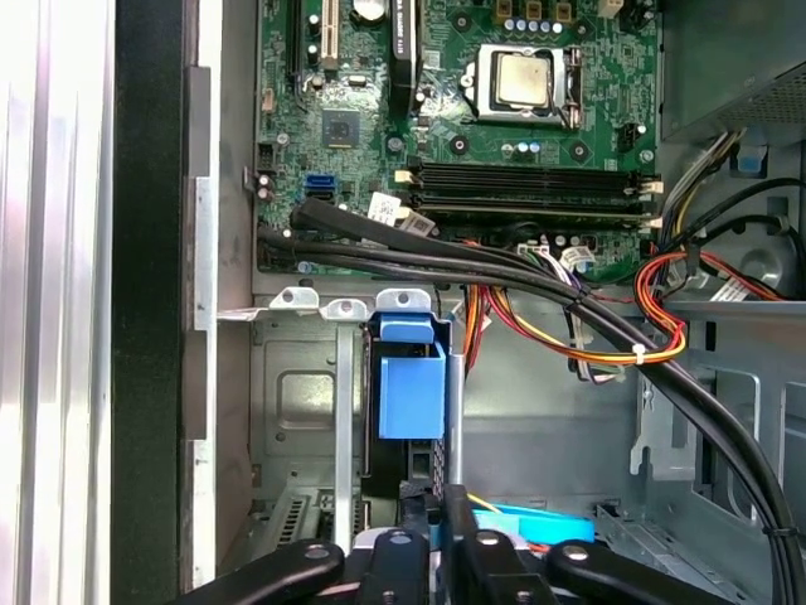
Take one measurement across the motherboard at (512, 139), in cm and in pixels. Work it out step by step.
Physical size: about 24.6 cm
Opposite edges: (258, 139), (655, 139)
Size in pixels = 655 - 258 = 397 px
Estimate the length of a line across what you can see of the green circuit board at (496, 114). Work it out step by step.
Physical size: about 24.6 cm
Opposite edges: (258, 114), (655, 114)
Size in pixels = 655 - 258 = 397 px
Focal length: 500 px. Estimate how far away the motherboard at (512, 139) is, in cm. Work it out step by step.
Distance = focal length * physical size / size in pixels = 500 * 24.6 / 397 = 31.0 cm
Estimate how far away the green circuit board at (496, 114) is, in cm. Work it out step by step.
Distance = focal length * physical size / size in pixels = 500 * 24.6 / 397 = 31.0 cm
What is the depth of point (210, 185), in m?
0.145
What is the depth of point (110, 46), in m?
0.299
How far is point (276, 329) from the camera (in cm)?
30.9
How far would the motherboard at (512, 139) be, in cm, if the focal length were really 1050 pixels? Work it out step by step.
Distance = focal length * physical size / size in pixels = 1050 * 24.6 / 397 = 65.1 cm
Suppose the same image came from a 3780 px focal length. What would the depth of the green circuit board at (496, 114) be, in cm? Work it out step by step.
Distance = focal length * physical size / size in pixels = 3780 * 24.6 / 397 = 234.2 cm
